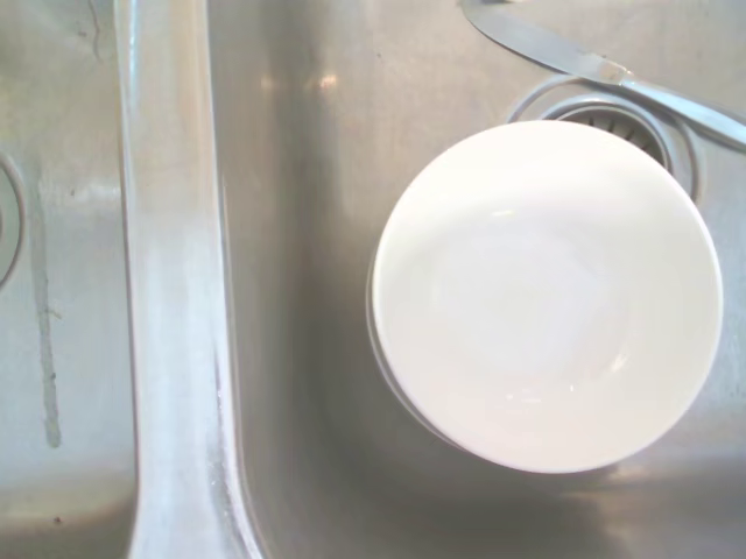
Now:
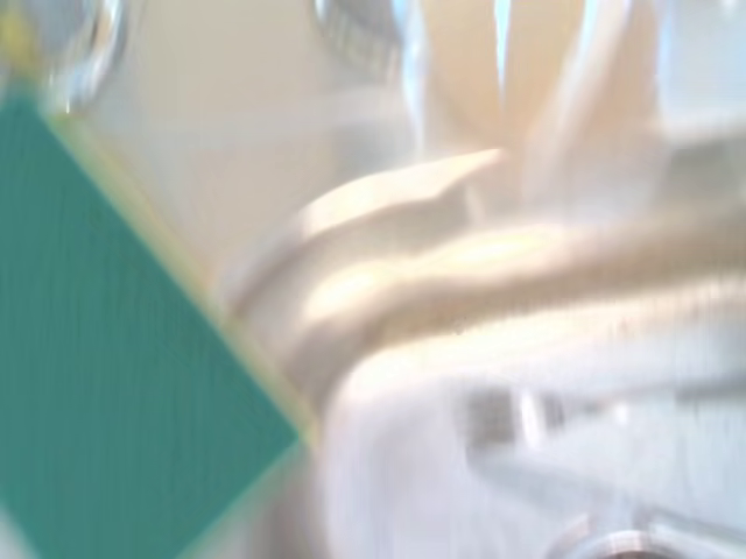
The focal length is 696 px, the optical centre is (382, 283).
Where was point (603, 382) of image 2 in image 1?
out of view
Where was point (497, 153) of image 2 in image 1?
out of view
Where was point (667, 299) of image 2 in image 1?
out of view
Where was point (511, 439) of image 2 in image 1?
out of view
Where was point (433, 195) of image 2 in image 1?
out of view
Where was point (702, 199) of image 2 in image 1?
out of view
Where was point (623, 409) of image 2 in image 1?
out of view
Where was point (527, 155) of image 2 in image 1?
out of view
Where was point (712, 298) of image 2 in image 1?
out of view
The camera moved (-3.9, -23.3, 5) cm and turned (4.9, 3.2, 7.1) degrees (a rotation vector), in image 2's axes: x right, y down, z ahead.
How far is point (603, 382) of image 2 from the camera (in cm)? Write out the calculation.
Same point in image 1: out of view, so can't triangulate
Depth ~ 40.4 cm
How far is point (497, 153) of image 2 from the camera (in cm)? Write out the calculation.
Same point in image 1: out of view, so can't triangulate
Depth ~ 41.7 cm
